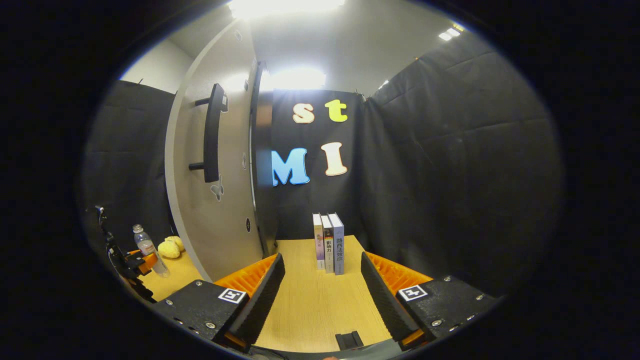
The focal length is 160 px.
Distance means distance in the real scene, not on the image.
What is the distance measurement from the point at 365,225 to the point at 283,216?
1.873ft

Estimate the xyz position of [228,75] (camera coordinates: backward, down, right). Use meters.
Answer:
(-0.209, -0.245, -0.184)

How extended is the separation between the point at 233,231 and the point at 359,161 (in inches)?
39.79

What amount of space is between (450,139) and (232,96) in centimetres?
79.6

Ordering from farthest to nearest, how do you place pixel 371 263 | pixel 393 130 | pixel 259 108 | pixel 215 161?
pixel 393 130
pixel 259 108
pixel 215 161
pixel 371 263

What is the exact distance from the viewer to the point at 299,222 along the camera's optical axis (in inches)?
41.83

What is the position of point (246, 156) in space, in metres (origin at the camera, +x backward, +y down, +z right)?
(-0.416, -0.087, -0.211)

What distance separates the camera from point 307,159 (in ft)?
3.617

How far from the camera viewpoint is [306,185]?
1.085 m

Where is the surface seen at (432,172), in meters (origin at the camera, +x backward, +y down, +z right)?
(-0.620, -0.059, 0.527)

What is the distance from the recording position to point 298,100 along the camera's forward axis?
115.8cm

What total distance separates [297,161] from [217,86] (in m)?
0.952

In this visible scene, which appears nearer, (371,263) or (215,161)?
(371,263)

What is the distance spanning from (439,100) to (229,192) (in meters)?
0.911

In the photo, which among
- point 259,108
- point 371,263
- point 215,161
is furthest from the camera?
point 259,108

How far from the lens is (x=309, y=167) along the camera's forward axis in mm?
1099

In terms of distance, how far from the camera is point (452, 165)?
508mm

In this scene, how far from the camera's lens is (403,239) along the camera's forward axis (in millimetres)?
746

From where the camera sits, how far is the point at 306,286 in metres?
0.484

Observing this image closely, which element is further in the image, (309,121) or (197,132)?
(309,121)

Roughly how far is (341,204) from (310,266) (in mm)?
563

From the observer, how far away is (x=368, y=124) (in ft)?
3.648
